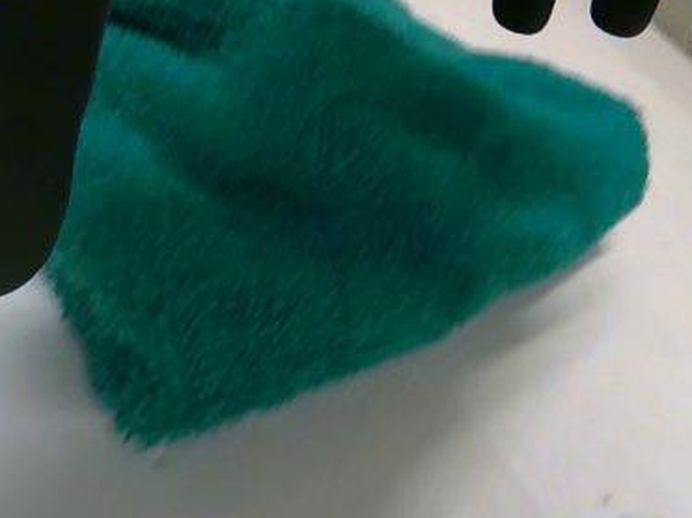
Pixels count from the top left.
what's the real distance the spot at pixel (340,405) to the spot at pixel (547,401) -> I get 6.4 cm.
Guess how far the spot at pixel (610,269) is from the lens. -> 26.4 cm, roughly.
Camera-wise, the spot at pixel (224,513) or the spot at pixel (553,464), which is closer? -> That's the spot at pixel (224,513).
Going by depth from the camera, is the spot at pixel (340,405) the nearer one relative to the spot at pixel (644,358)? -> Yes.
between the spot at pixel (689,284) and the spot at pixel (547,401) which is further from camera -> The more distant is the spot at pixel (689,284).
